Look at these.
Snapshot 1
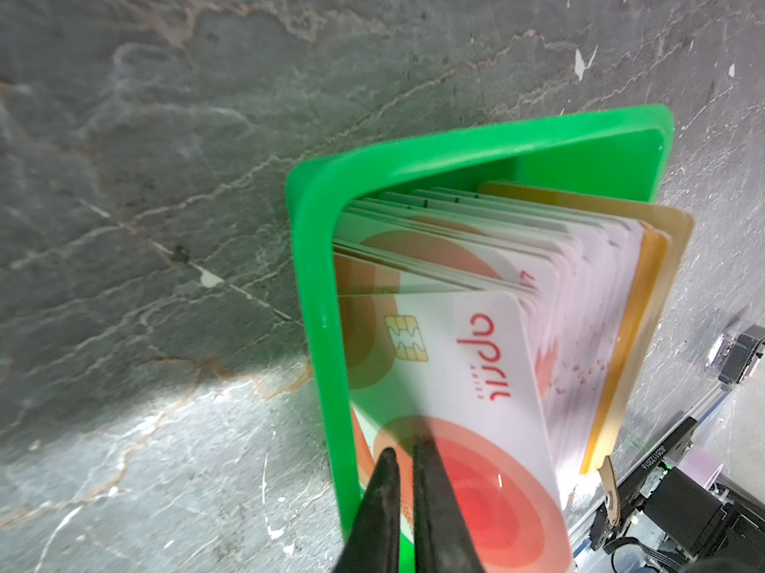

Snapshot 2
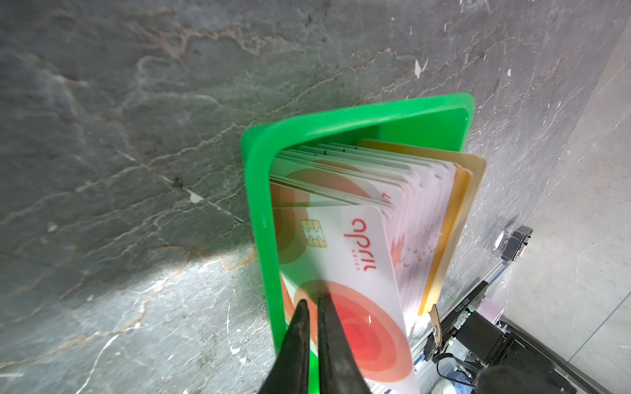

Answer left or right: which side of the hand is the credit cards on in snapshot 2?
right
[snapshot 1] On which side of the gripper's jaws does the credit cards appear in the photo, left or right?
right
